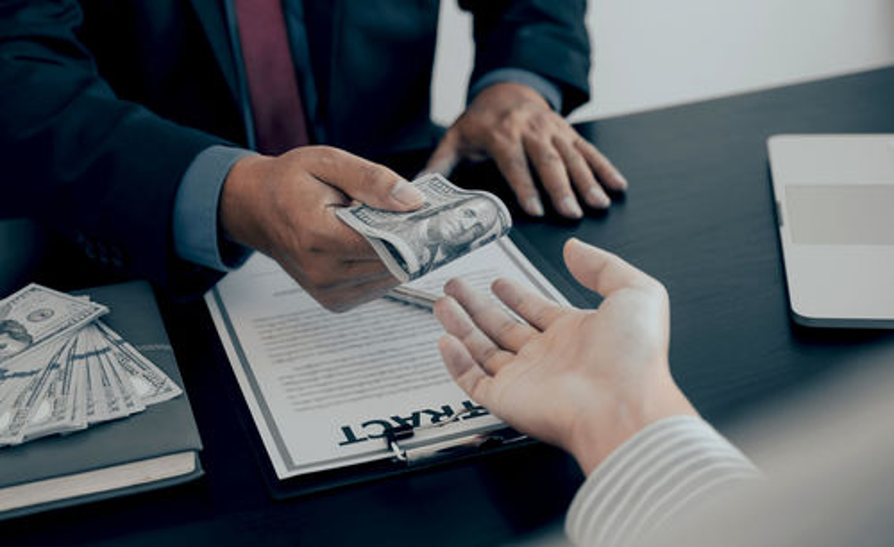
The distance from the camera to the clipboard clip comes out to 81cm.
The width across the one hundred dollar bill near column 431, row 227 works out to 6cm.
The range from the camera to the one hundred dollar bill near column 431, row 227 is 88cm.
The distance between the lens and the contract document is 89cm.
